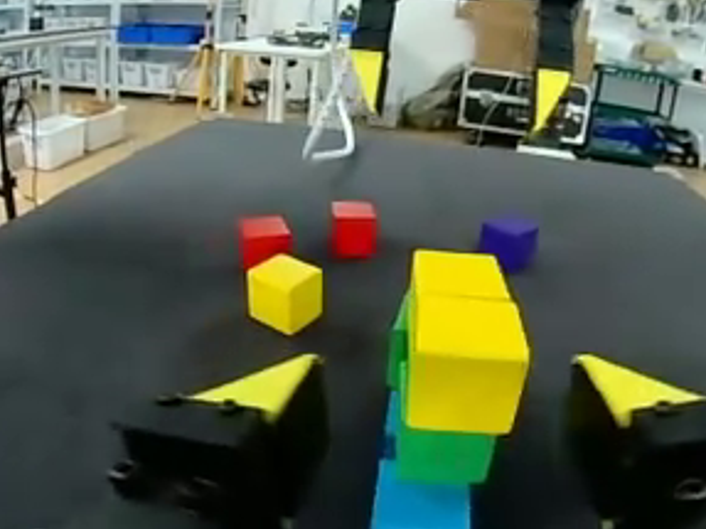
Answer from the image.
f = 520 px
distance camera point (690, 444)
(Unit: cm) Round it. 6 cm.
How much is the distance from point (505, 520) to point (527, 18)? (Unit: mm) 4065 mm.
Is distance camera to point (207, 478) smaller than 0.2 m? Yes.
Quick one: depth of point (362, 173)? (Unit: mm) 537 mm.
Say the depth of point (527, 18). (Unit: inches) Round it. 138 in.
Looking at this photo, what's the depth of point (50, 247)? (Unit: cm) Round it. 34 cm.
